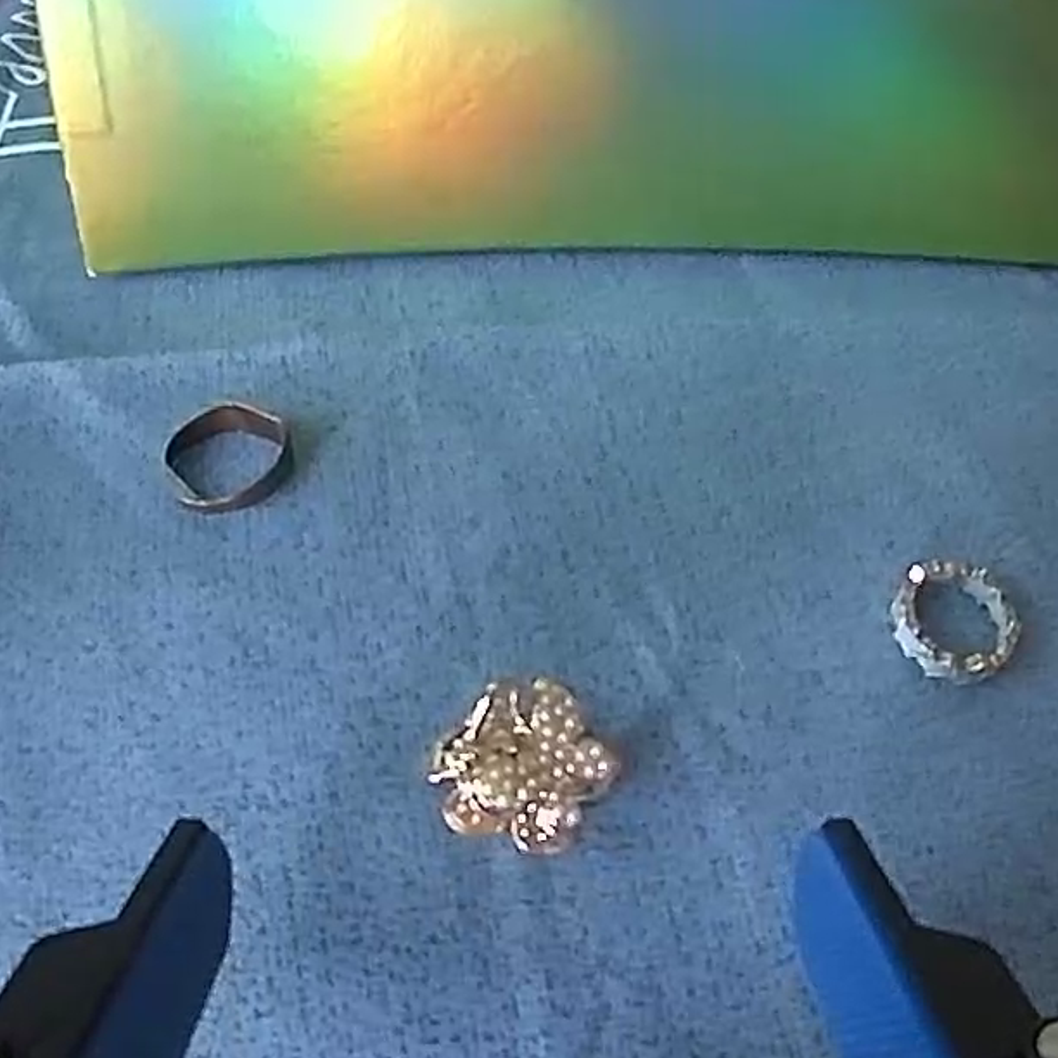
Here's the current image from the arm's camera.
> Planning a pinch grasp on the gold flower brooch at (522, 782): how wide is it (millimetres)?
about 19 millimetres
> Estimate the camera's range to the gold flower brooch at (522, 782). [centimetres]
about 12.8 centimetres
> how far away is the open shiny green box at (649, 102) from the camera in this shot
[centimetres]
about 18.1 centimetres
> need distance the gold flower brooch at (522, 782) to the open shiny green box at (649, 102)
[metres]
about 0.126 metres
